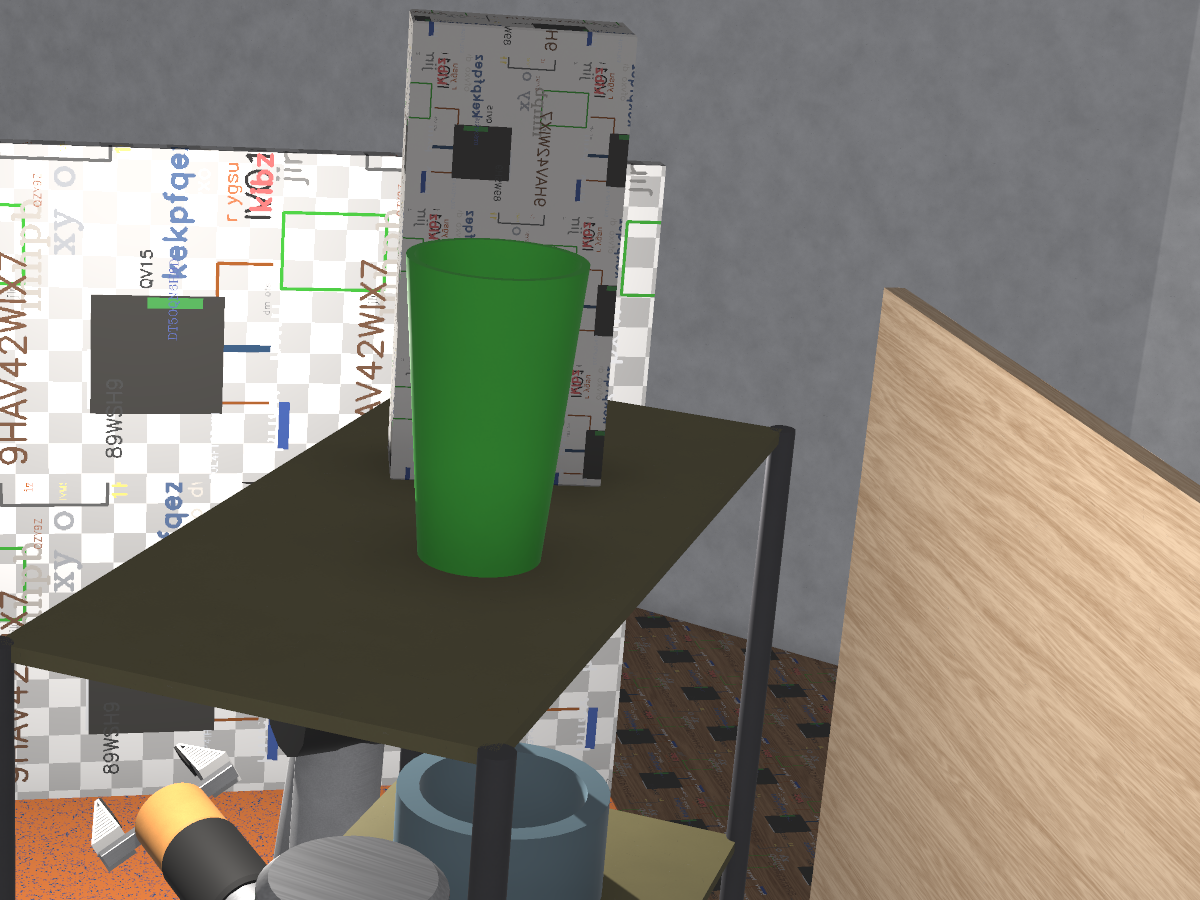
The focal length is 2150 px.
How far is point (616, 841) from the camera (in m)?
1.026
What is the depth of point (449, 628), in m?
0.725
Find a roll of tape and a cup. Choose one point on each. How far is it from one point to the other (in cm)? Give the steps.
Roll of tape: at (539, 800), depth ≈ 100.4 cm
Cup: at (489, 395), depth ≈ 74.4 cm
Offset in the image plane ≈ 18.3 cm
Depth offset = 100.4 - 74.4 = 26.0 cm
Distance = √(offset in the image plane² + depth offset²) = √(18.3² + 26.0²) = 31.8 cm
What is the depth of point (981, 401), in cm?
175.3
